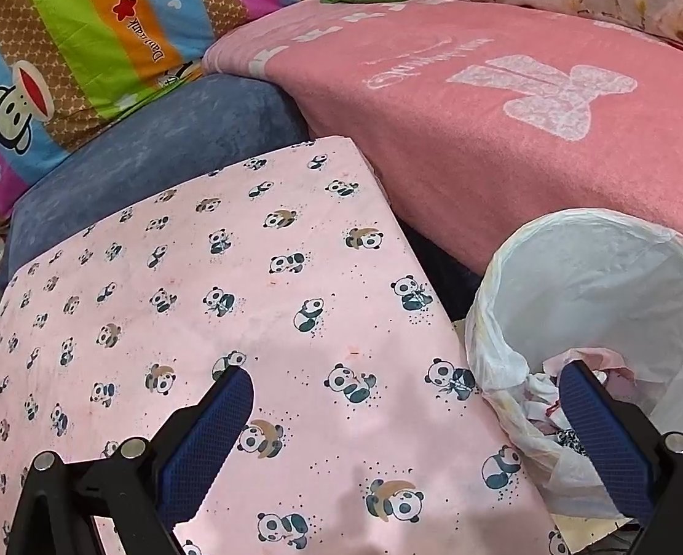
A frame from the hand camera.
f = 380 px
- Along the viewing direction, how far away is the bin seen at 613,248? Give it in inches. No need to be exact.
- 12 inches.
- is the surface at 421,10 more distant from the lens than the panda cloth seen at 201,310
Return a boolean.
- True
- Seen from the camera, which is farther off, the surface at 513,43 or the surface at 482,283?
- The surface at 513,43.
- Compute the norm of the vector from the bin seen at 613,248 to the panda cloth seen at 201,310. Give it in inches. No need to be exact.
- 15 inches.
- How far off is the surface at 233,192 from whoever took this picture? Give it in inches. No need to be exact.
- 17 inches.
